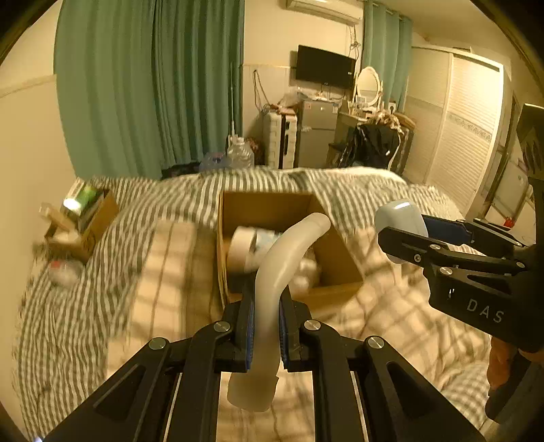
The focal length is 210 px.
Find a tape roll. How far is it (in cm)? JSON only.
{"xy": [242, 243], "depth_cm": 31.9}
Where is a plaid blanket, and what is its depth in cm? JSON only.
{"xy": [106, 298], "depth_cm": 29.3}
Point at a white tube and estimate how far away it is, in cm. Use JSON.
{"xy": [252, 390], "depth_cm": 10.5}
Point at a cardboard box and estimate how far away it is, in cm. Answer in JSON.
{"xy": [276, 212], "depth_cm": 41.6}
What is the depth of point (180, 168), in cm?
211.1
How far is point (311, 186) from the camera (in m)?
0.55
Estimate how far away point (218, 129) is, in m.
2.09
